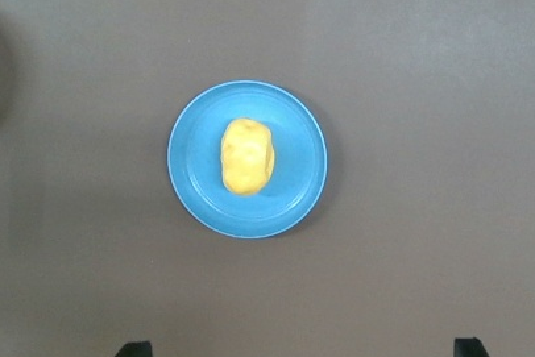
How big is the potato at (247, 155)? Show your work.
Physical span ≈ 9.1 cm
Edges: (247, 119), (247, 195)
Apparent span = 195 - 119 = 76 px
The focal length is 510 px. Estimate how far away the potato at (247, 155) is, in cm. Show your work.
Distance = focal length · physical span / apparent span = 510 · 9.1 / 76 = 61.1 cm
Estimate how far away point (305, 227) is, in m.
0.663
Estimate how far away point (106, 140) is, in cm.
65.3
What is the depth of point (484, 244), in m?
0.659
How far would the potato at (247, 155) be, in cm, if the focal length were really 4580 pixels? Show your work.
Distance = focal length · physical span / apparent span = 4580 · 9.1 / 76 = 548.4 cm
